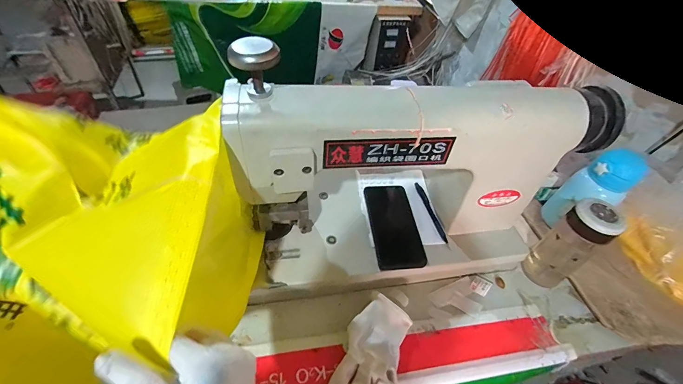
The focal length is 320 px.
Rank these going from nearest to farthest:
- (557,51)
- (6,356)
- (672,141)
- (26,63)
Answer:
(6,356)
(672,141)
(557,51)
(26,63)

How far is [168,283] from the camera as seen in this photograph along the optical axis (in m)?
0.258

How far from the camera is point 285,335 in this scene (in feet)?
1.542

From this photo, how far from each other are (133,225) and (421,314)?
42.0 cm

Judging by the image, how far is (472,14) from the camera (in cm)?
134.5

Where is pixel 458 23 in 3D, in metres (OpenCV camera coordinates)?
(0.525, -0.753, 1.421)

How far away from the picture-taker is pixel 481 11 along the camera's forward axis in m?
1.306

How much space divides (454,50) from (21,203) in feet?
5.332

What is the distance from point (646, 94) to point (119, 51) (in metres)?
2.527

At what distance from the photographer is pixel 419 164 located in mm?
417

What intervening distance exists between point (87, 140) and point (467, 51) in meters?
1.491

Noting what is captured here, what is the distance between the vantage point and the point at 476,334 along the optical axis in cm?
49.1

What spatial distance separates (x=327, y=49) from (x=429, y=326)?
1.563 meters

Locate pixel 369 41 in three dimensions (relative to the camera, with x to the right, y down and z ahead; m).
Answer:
(0.148, -0.806, 1.703)

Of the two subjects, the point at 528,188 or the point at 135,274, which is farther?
the point at 528,188

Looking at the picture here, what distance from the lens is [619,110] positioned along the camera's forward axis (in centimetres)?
43.2

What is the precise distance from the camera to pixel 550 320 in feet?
1.702

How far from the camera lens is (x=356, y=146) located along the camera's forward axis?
14.91 inches

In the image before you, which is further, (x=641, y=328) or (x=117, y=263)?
(x=641, y=328)

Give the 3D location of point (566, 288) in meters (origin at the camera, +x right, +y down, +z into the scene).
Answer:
(0.396, 0.171, 0.561)

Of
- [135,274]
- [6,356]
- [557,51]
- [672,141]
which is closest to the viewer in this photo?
[135,274]

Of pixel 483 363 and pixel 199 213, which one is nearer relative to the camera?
pixel 199 213

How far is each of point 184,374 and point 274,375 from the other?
232mm
